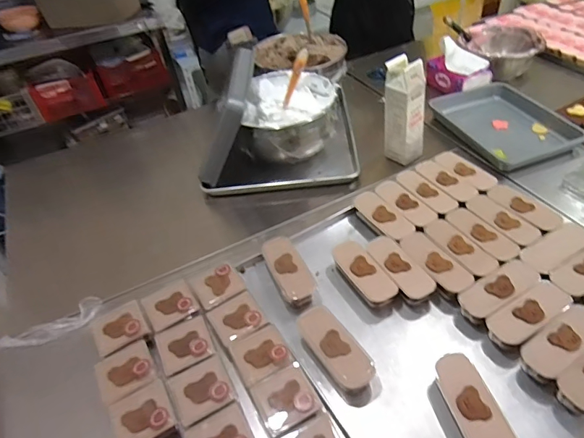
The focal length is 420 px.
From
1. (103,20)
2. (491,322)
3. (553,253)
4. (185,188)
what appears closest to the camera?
(491,322)

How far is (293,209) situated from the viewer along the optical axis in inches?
41.38

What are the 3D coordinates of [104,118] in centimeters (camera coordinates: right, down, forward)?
(-90.8, -49.0, 215.1)

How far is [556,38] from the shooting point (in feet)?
4.347

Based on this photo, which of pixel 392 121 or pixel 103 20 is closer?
pixel 392 121

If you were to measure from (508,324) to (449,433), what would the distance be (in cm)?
19.6

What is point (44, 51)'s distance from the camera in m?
1.890

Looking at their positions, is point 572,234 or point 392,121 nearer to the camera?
point 572,234

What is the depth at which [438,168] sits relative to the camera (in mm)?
952

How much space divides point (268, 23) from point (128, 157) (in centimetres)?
118.5

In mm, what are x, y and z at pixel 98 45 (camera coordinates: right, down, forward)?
(-888, -800, 2044)

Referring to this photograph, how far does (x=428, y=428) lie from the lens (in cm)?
60.4

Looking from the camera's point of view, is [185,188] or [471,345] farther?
[185,188]

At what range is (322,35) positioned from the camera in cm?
130.9

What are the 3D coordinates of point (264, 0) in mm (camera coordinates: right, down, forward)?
(-92, -750, 1470)

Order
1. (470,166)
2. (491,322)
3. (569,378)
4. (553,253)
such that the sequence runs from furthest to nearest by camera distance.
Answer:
(470,166) > (553,253) > (491,322) > (569,378)

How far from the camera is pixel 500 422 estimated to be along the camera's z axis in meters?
0.559

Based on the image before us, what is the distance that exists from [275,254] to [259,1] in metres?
1.031

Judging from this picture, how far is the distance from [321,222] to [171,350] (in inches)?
15.73

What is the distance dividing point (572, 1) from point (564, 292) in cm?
139.5

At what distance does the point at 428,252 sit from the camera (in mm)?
787

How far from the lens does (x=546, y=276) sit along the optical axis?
2.324 ft

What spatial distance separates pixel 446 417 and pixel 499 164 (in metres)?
0.626
